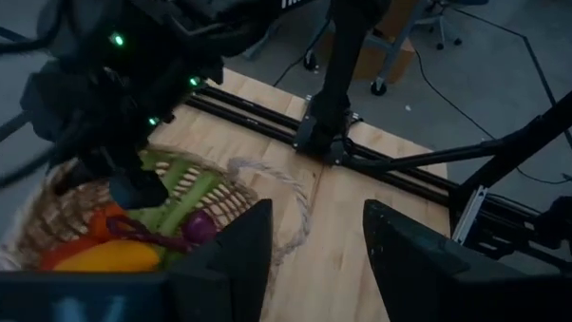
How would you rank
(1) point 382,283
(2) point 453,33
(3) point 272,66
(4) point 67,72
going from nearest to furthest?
(1) point 382,283 → (4) point 67,72 → (3) point 272,66 → (2) point 453,33

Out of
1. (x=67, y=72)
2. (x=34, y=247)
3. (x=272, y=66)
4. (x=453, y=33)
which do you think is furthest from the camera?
(x=453, y=33)

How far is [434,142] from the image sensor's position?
2.197m

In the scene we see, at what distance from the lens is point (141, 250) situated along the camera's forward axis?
0.333m

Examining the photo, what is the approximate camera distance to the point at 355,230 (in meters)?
0.651

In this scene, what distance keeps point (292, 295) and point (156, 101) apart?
411 mm

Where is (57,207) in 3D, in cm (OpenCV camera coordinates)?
(-25.1, 5.1, 34.0)

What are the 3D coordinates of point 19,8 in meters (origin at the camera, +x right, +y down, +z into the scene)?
(-1.788, -1.027, 2.100)

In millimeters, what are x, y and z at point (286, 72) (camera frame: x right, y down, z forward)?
(5, -659, 2300)

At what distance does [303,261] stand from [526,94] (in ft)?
11.297

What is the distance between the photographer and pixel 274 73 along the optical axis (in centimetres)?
225.9

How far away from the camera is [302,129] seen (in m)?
0.741

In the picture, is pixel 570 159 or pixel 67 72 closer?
pixel 67 72

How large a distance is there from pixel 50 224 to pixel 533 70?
14.262ft

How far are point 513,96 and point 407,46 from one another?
4.631 ft

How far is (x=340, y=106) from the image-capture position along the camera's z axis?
639mm

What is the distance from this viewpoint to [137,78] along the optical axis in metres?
0.254

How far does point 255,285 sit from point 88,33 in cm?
22.2

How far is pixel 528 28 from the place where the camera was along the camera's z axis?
153.05 inches

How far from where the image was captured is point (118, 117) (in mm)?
262

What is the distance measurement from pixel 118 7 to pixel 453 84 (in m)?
3.083

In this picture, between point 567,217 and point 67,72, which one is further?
point 567,217

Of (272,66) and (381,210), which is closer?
(381,210)
